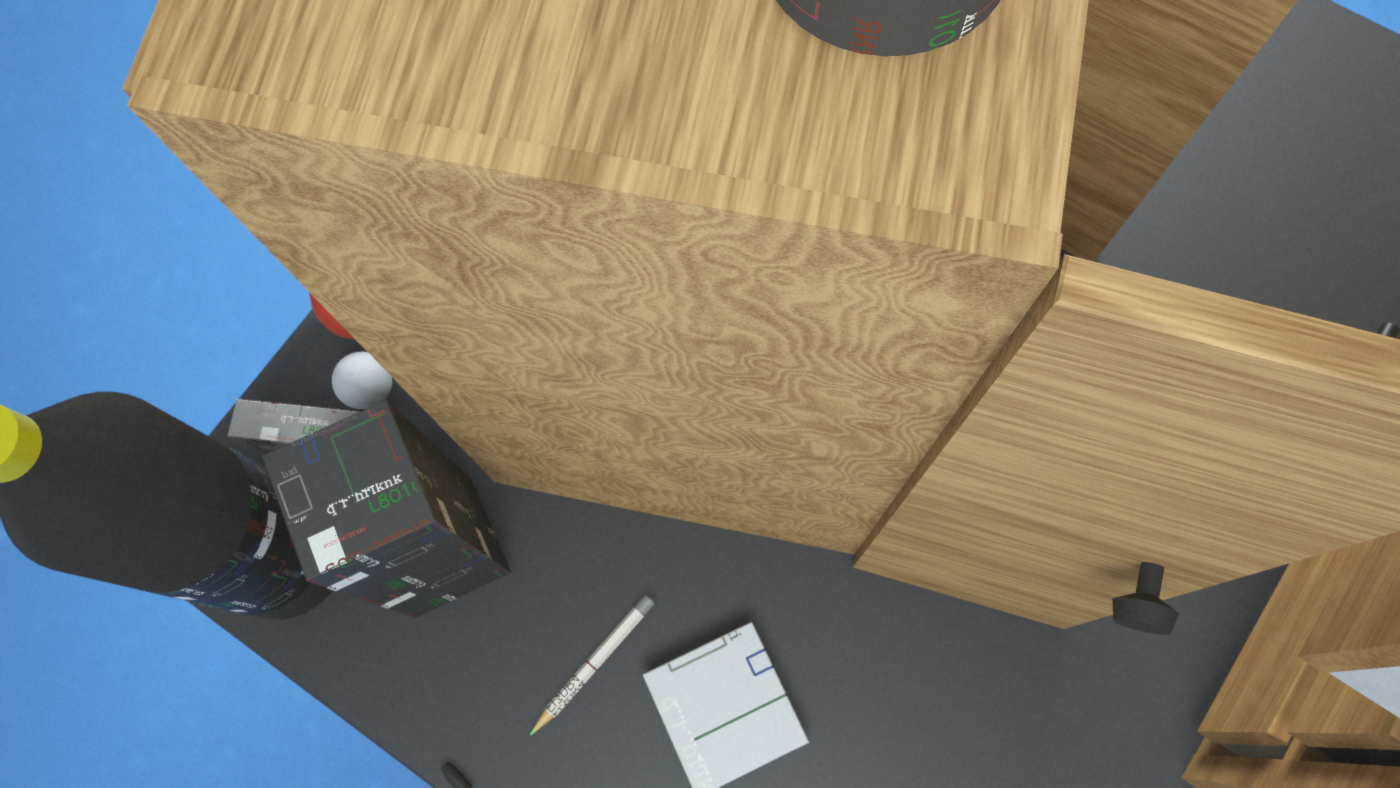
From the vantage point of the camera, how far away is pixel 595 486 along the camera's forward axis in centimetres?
68.5

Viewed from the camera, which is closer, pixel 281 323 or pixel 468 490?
pixel 468 490

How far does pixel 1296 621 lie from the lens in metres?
0.63

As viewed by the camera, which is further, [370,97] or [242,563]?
[242,563]

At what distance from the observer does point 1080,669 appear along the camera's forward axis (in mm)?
701

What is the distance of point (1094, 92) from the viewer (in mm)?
624

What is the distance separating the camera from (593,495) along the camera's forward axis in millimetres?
717

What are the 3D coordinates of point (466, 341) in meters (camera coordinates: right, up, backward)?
(-0.094, 0.021, -0.439)

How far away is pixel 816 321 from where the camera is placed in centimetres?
34.0

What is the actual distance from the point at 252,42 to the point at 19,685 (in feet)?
5.17

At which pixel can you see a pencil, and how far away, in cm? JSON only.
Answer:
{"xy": [594, 661], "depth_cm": 70.3}

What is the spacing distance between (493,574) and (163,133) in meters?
0.45

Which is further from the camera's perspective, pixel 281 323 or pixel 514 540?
pixel 281 323

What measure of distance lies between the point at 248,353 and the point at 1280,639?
1.47m

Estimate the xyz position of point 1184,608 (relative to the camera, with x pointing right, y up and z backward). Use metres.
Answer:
(0.317, -0.140, -0.710)

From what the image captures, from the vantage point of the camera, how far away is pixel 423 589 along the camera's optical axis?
0.66 meters

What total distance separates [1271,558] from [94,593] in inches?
63.01

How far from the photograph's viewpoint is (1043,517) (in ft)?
1.52

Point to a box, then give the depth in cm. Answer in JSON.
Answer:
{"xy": [725, 709], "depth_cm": 67.1}
